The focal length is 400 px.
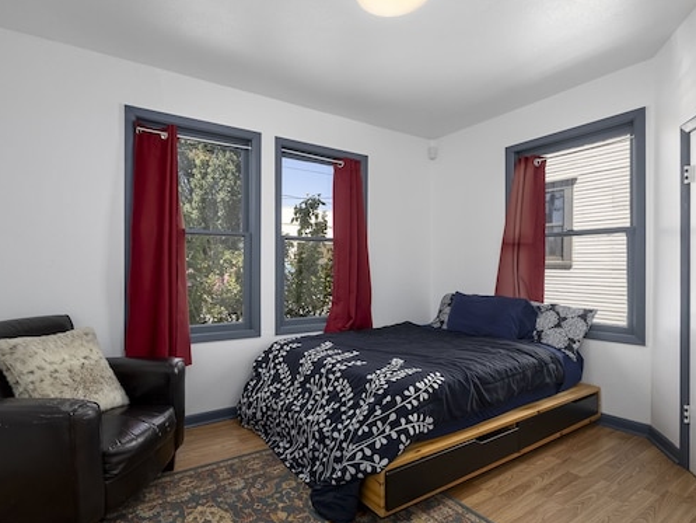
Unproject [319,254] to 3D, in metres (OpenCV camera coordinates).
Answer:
(-0.29, -0.06, 3.84)

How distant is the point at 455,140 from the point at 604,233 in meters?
1.70

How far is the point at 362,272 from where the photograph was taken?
12.5ft

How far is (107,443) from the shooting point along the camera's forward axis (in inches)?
63.4

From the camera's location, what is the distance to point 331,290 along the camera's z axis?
3893 millimetres

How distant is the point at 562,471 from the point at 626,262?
170 cm

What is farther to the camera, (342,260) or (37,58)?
(342,260)

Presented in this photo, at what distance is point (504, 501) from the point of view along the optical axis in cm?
212

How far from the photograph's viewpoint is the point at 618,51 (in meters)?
2.90

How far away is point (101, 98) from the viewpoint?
2.56m

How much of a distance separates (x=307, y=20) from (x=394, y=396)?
214 cm

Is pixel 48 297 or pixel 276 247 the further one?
pixel 276 247

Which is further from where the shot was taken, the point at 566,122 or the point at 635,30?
the point at 566,122

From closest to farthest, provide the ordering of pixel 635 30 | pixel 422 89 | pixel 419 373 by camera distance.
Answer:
pixel 419 373, pixel 635 30, pixel 422 89

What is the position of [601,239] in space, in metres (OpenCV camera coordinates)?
(2.00, -0.18, 3.43)

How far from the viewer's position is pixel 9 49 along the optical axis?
2243 millimetres

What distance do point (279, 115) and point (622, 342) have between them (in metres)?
3.20

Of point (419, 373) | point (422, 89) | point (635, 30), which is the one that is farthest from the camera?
point (422, 89)

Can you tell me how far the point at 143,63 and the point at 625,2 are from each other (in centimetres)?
295

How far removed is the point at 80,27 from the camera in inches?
89.8

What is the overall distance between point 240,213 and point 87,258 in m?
1.20

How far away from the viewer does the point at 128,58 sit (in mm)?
2645

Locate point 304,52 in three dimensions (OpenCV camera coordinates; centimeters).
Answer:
(-30, -139, 267)
